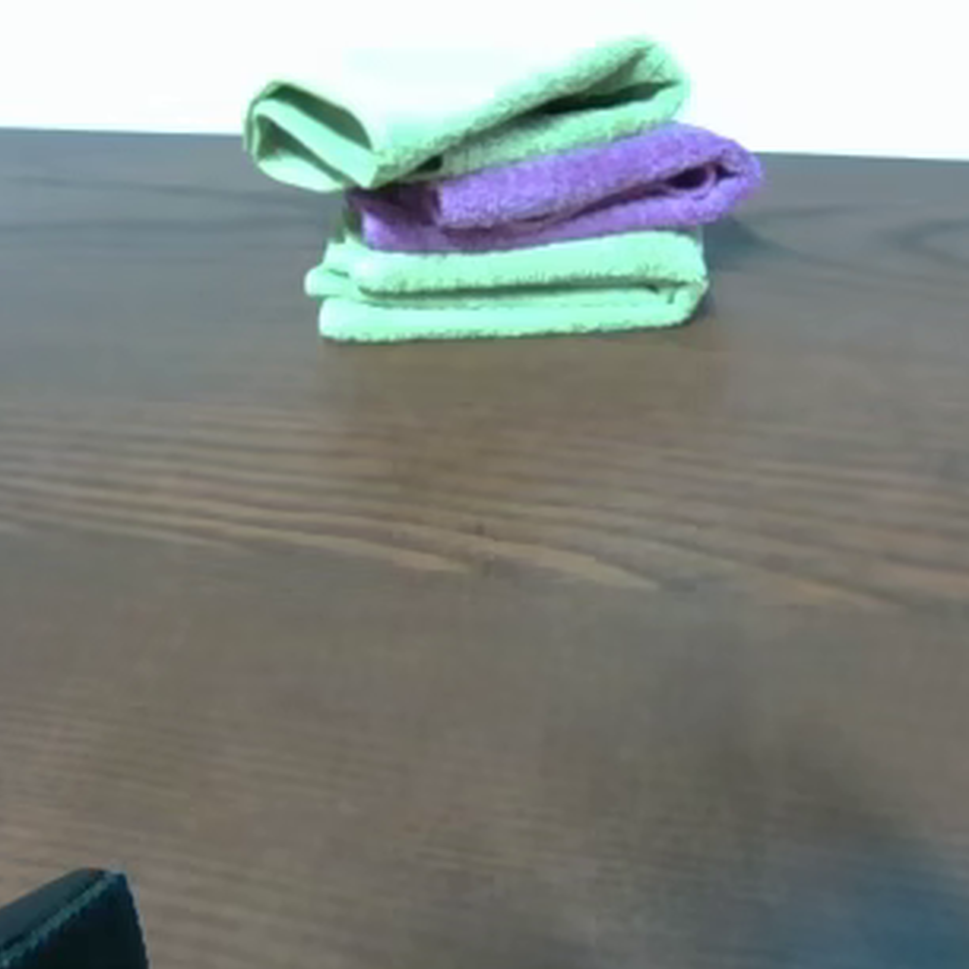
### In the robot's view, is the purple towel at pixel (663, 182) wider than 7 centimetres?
No.

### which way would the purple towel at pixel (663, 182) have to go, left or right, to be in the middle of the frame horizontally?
left

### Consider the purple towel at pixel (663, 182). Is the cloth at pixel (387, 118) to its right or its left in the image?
left

